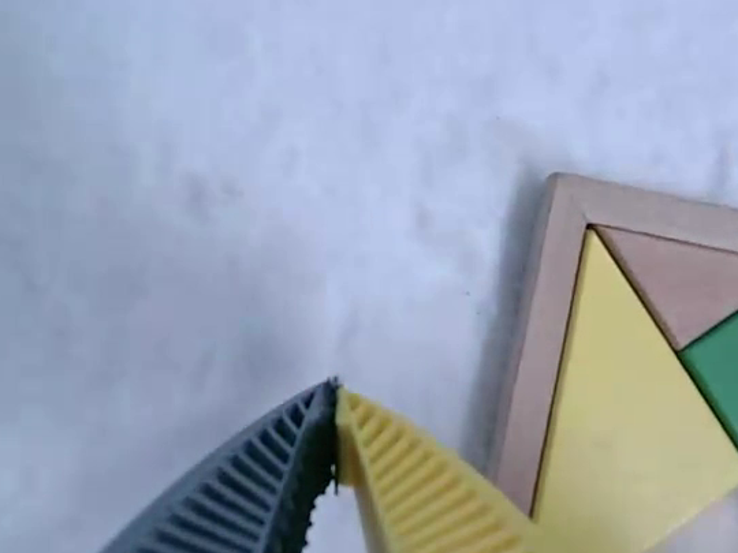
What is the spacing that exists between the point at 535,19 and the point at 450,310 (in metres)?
0.064

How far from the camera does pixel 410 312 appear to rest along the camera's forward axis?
5.28 inches

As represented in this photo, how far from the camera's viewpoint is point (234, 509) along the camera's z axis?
93mm

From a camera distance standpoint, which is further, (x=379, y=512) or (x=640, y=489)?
(x=640, y=489)

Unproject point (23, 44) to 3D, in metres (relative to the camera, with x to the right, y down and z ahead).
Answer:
(-0.070, -0.047, 0.126)

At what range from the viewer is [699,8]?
13.7 cm

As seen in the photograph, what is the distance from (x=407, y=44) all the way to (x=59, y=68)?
0.236 ft

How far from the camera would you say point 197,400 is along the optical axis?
0.132 metres

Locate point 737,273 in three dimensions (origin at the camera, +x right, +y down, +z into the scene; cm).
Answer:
(7.7, -0.1, 13.2)

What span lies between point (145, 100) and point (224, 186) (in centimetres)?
2.4

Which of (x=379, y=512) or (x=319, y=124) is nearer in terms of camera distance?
(x=379, y=512)

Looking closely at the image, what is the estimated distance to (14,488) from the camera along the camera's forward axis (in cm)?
13.0

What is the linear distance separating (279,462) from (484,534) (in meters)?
0.035

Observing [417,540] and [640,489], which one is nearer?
[417,540]

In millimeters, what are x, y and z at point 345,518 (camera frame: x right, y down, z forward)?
(-5, 53, 135)

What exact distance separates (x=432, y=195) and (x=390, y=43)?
33 millimetres

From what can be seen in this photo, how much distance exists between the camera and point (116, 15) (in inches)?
5.01

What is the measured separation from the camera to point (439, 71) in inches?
5.23

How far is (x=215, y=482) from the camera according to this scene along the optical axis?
0.319 ft

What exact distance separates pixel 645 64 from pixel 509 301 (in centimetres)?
5.8

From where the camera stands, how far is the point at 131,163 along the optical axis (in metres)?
0.129
